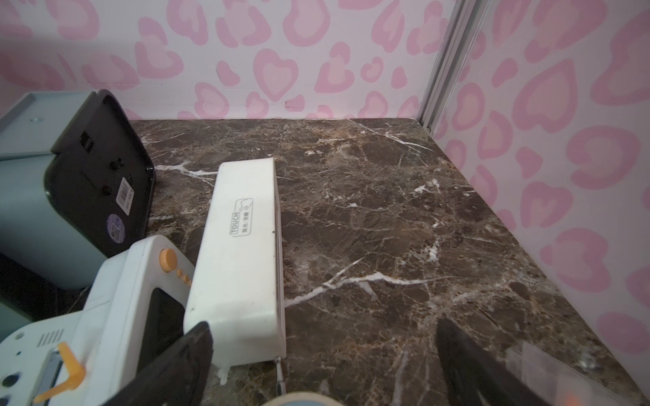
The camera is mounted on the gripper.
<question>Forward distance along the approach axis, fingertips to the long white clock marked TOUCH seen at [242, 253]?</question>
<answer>4.6 cm.</answer>
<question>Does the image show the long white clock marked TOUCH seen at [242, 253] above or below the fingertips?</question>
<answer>Above.</answer>
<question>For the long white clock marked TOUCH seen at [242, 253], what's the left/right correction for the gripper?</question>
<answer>Left 4.8 cm.</answer>
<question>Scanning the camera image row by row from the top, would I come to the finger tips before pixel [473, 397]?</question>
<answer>Yes.</answer>
